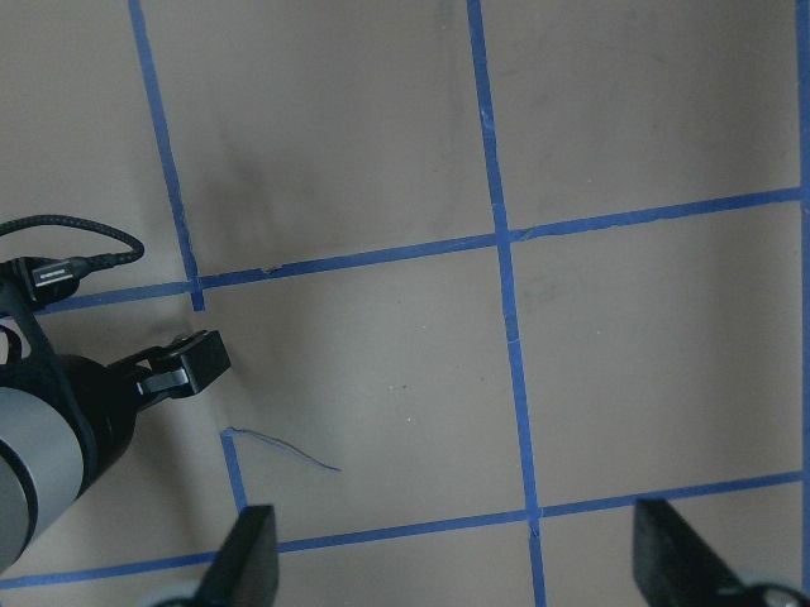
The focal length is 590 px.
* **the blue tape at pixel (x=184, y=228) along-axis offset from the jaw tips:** 0.303m
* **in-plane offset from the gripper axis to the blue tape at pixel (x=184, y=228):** 0.187m to the left; 0.086m up
